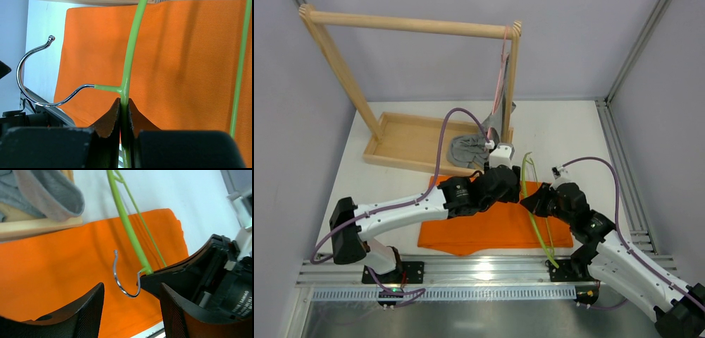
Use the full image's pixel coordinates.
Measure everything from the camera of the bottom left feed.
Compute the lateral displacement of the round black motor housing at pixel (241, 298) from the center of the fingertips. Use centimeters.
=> right by 11.5 centimeters
